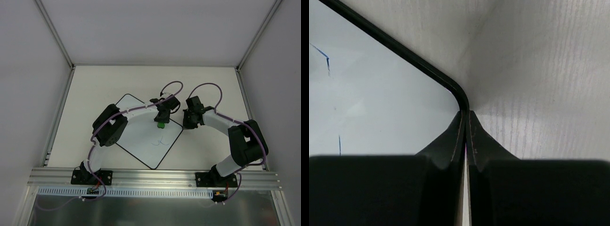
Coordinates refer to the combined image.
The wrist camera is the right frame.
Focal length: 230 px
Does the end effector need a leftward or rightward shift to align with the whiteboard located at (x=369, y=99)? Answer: left
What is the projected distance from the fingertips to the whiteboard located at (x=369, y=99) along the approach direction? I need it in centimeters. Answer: 2.1 cm
